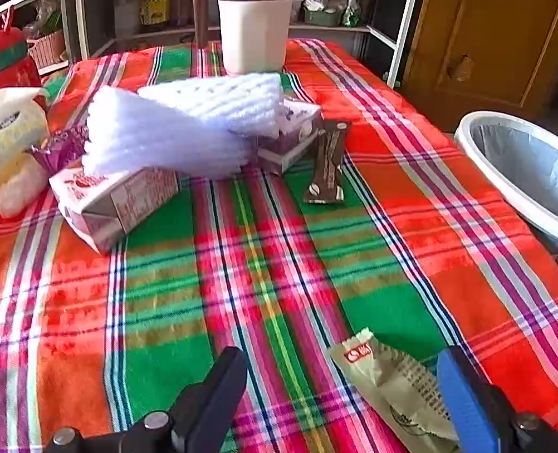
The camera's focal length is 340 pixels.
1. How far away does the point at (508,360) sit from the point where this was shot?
13.5 centimeters
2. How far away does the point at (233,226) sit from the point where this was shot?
20.0 centimeters
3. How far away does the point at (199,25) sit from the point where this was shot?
36.6 centimeters
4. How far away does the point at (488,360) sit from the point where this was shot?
13.6 centimeters
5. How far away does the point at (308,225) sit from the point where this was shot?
20.2 centimeters
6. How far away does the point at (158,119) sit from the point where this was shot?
15.7 centimeters
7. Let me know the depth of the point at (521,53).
106.0 centimeters
